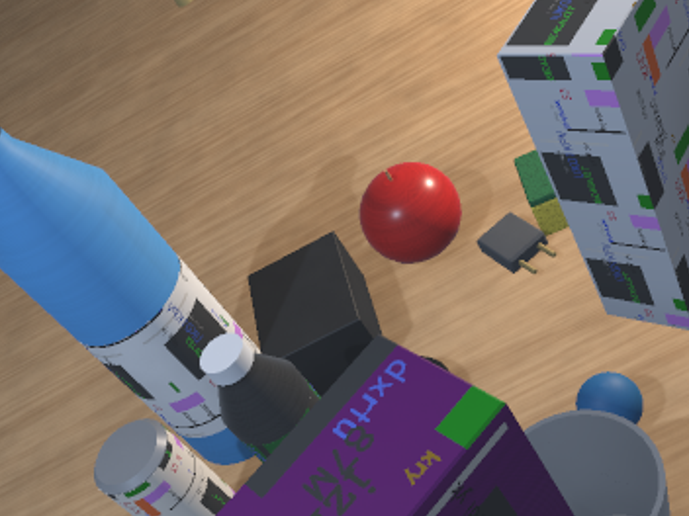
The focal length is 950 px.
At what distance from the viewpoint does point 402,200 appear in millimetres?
715

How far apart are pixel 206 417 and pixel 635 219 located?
323 mm

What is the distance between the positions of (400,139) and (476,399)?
0.643 meters

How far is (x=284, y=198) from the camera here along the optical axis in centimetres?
91.3

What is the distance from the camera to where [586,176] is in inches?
21.33

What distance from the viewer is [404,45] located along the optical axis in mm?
997

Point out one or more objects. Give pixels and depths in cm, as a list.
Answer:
- can (159, 481): 55.8 cm
- charger (513, 243): 70.9 cm

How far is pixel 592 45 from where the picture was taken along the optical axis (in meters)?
0.472

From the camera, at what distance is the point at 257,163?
0.977 m

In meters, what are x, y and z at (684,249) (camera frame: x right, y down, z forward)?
(0.205, -0.005, 0.570)

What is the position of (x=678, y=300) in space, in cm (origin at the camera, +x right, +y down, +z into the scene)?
(20.7, 2.6, 58.6)

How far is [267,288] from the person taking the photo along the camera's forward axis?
2.425ft

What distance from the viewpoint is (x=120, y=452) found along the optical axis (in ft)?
1.874
